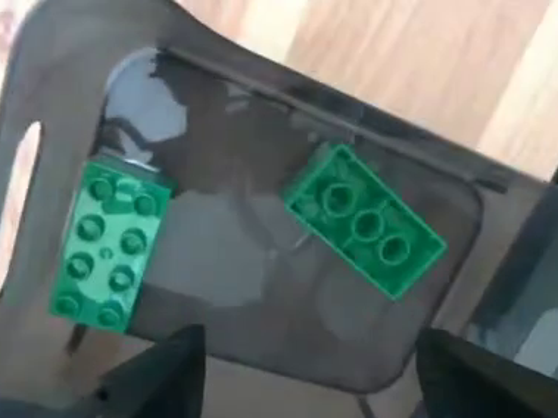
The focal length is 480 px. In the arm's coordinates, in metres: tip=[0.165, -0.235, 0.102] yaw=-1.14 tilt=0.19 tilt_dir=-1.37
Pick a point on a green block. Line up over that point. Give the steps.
Green block: pixel (340, 200)
Spot straight below the gripper: (242, 219)
Error right in the picture ≈ 0.036 m
Error up in the picture ≈ 0.012 m
Picture right, in the arm's axes = (cos(yaw), sin(yaw)) = (cos(-1.14), sin(-1.14)) = (0.418, -0.909)
Picture up, in the arm's axes = (-sin(yaw), cos(yaw)) = (0.909, 0.418)
Move = error right × picture right + error up × picture up = 0.036 × (0.418, -0.909) + 0.012 × (0.909, 0.418) = (0.026, -0.028) m
Goal = tip + move = (0.165, -0.235) + (0.026, -0.028) = (0.191, -0.263) m
Length of the move = √(0.026² + (-0.028)²) = 0.038 m
Lined up already (within 0.02 m)? 0.038 ≥ 0.02, so no
